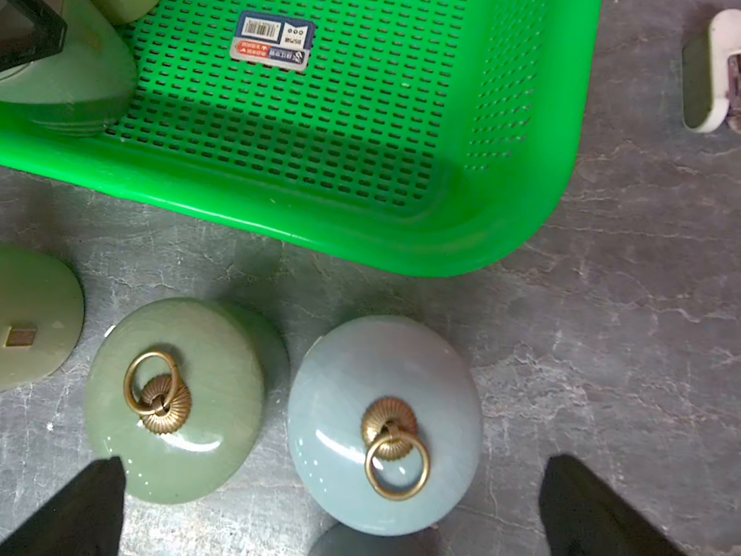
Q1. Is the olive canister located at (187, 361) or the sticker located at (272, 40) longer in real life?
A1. the olive canister

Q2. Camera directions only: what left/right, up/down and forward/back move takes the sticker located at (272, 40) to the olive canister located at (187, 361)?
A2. left 0.9 inches, then down 6.9 inches, then back 4.9 inches

